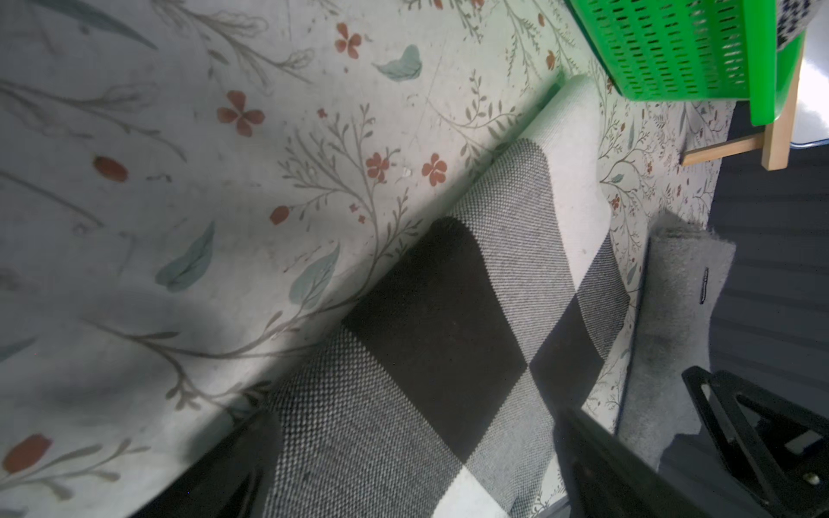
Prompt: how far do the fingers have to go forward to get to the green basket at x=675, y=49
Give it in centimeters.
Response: 17.3

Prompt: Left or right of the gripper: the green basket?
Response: right

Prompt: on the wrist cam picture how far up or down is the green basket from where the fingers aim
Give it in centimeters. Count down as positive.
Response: -11.7

